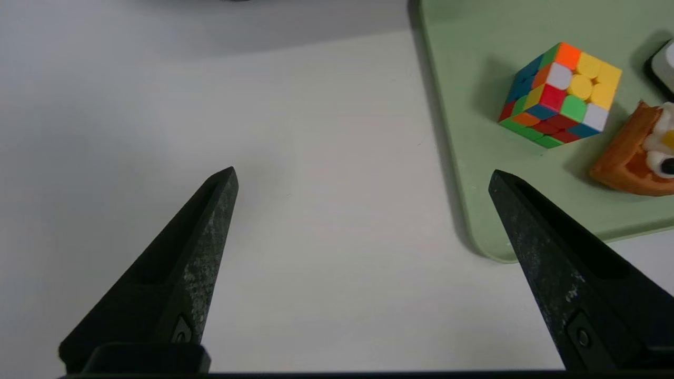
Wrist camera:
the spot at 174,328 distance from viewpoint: 72 millimeters
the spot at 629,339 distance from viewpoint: 64 millimeters
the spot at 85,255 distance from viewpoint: 266 millimeters
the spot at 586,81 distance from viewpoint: 256 millimeters
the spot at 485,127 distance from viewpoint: 305 millimeters
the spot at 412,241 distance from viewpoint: 289 millimeters
